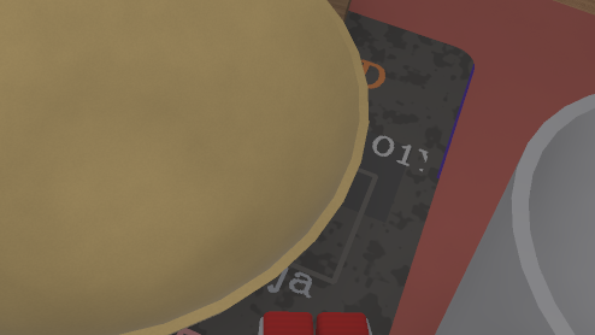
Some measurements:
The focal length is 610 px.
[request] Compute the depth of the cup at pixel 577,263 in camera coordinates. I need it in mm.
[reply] 173 millimeters.
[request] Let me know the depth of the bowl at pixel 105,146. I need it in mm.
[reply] 233 millimeters.
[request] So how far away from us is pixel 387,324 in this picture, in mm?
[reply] 209 millimeters.
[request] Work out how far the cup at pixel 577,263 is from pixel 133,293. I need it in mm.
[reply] 132 millimeters.
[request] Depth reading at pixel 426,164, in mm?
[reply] 251 millimeters.
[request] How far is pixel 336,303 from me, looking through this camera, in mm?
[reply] 212 millimeters.
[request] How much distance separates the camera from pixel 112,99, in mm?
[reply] 247 millimeters.
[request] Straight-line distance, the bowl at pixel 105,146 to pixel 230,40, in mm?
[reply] 67 millimeters.
